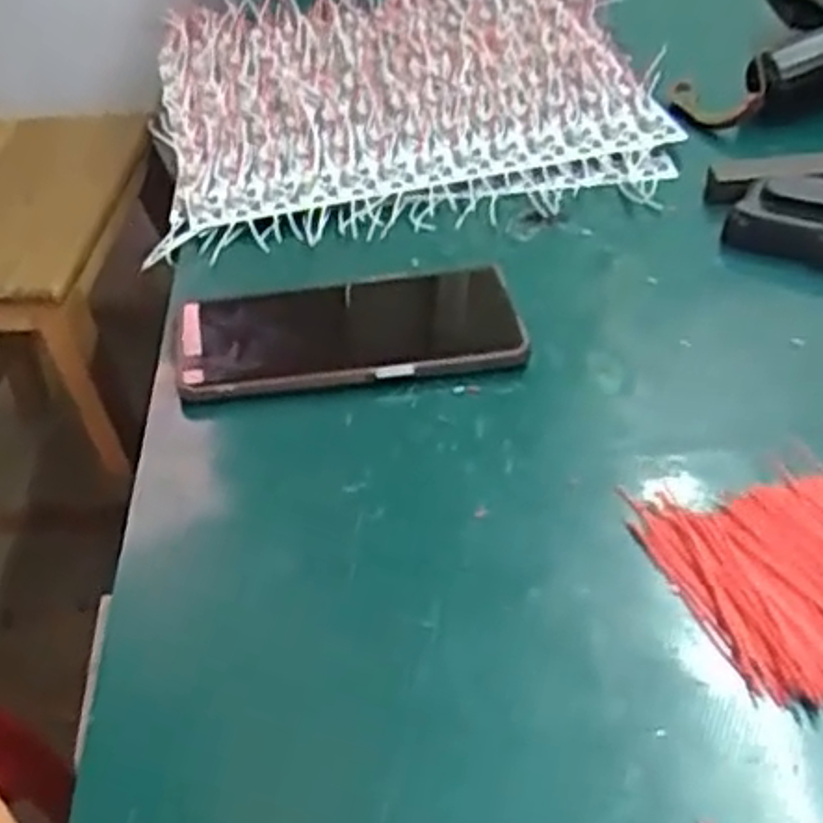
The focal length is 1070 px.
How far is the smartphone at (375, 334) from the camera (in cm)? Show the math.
Edge pixels: (175, 357), (519, 317)
True size parallel to the image plane: about 16.6 cm
Size in the image = sqrt((519 - 175)^2 + (357 - 317)^2) = 346 px
Depth = focal length * true size / size in the image = 1070 * 16.6 / 346 = 51.3 cm
